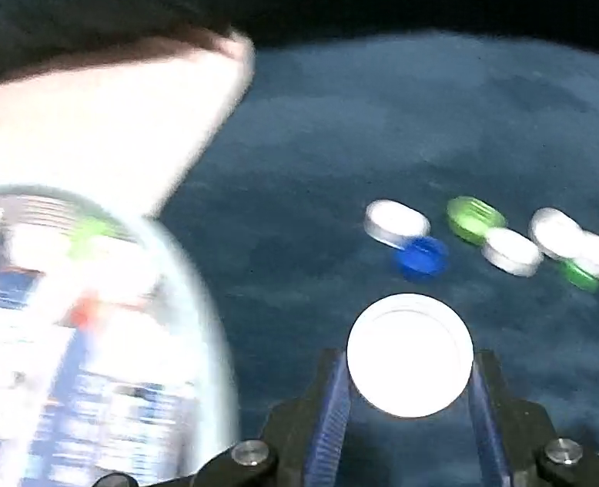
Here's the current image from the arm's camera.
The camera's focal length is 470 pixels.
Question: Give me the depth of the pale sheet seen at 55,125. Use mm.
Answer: about 397 mm

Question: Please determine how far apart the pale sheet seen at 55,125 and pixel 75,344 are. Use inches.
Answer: about 12 in

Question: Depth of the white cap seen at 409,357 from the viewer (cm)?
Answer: about 12 cm

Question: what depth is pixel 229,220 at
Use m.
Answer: about 0.31 m

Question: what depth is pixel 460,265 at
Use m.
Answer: about 0.28 m

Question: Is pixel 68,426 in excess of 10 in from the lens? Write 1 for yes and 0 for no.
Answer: 0

